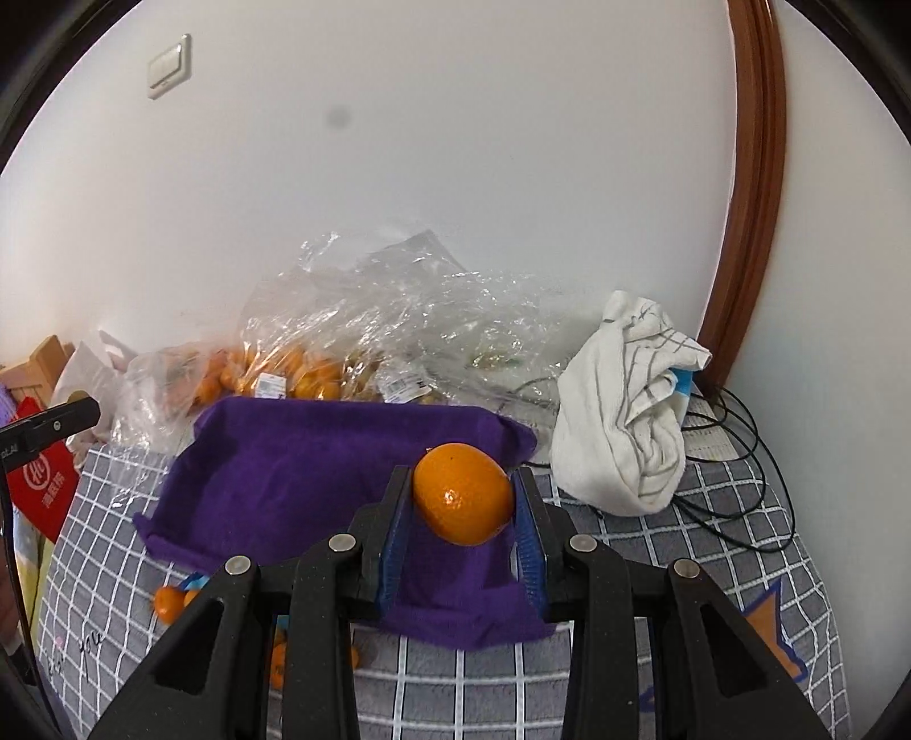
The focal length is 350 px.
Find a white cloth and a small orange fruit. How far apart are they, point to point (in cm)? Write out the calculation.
White cloth: pixel (618, 456), depth ≈ 26.3 cm
Small orange fruit: pixel (463, 494), depth ≈ 10.1 cm
Offset across the image ≈ 12.9 cm
Depth offset = 26.3 − 10.1 = 16.2 cm
Straight-line distance = √(offset across the image² + depth offset²) = √(12.9² + 16.2²) = 20.7 cm
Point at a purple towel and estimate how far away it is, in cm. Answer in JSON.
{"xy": [270, 479], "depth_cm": 32.2}
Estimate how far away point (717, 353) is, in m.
0.451
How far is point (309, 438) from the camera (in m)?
0.363
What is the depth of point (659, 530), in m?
0.270
